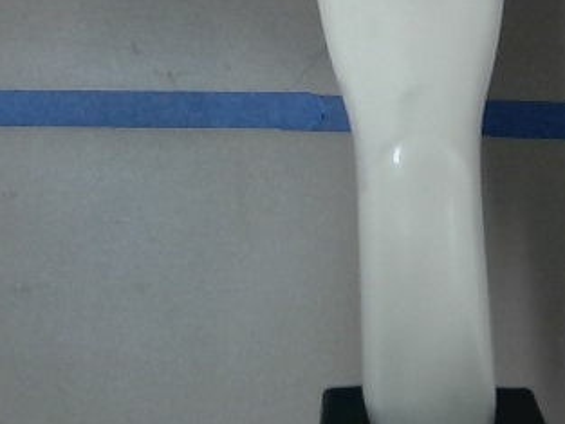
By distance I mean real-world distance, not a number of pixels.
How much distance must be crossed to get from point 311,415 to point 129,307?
0.196ft

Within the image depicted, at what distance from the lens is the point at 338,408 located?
15.1 centimetres

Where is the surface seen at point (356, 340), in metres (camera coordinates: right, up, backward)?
(0.021, -0.036, -0.237)

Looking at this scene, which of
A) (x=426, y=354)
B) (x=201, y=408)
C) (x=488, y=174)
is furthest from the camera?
(x=201, y=408)

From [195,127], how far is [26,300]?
70 millimetres

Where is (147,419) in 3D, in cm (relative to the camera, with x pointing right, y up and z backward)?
(-3.8, -5.9, -25.1)

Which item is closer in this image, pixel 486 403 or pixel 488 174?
pixel 486 403

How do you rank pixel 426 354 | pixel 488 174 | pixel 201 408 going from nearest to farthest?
pixel 426 354
pixel 488 174
pixel 201 408

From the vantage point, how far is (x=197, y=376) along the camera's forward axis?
24.6cm

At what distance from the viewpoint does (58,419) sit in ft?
0.837

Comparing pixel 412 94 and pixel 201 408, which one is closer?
pixel 412 94

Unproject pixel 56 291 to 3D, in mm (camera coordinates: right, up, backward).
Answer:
(-63, -22, -246)

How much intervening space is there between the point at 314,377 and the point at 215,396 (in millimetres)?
29

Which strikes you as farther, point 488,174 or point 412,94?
point 488,174

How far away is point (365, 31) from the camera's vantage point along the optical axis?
16.0 cm

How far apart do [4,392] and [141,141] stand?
85mm

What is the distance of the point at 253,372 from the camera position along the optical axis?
0.243 metres

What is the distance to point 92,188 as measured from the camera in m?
0.238

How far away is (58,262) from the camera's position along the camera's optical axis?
244mm

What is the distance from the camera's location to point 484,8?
6.22 inches

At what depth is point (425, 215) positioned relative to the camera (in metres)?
0.154

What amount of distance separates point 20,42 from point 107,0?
27 mm
